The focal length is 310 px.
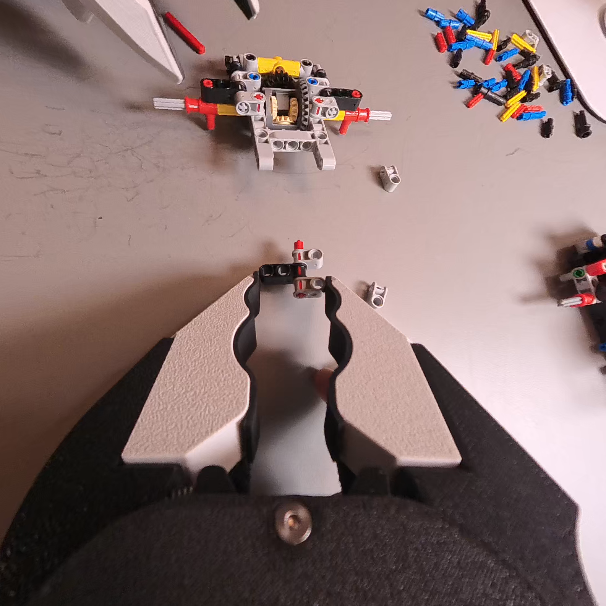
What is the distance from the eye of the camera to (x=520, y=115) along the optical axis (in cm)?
24.1

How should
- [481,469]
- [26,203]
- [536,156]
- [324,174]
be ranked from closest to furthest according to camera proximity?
[481,469] < [26,203] < [324,174] < [536,156]

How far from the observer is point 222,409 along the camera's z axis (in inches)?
2.81

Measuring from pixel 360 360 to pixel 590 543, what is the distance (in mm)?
195

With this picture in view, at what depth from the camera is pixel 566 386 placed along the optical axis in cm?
19.1

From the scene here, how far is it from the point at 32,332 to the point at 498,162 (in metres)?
0.298

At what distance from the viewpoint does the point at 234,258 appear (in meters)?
0.161

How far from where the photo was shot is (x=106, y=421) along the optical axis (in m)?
0.068

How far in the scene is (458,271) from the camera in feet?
0.636

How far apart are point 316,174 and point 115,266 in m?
0.122

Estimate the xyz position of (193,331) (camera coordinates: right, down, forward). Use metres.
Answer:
(-0.035, 0.009, 0.096)

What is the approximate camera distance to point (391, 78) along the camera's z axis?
22.3 centimetres

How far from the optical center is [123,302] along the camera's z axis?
0.142 m

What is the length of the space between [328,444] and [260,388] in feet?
0.235

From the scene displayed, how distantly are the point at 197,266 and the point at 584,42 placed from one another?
1.300 feet

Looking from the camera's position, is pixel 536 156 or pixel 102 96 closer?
pixel 102 96

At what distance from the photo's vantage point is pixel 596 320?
207 millimetres

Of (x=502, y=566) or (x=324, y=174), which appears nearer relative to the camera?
(x=502, y=566)

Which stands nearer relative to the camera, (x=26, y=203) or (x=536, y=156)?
(x=26, y=203)

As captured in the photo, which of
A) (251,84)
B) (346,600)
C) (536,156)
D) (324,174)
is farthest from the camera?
(536,156)

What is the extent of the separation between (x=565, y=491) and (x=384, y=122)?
9.67 inches

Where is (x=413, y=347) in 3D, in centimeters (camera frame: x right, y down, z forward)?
(3.3, 1.3, 9.3)

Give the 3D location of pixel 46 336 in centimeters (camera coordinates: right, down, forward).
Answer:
(-11.3, 1.5, 13.1)
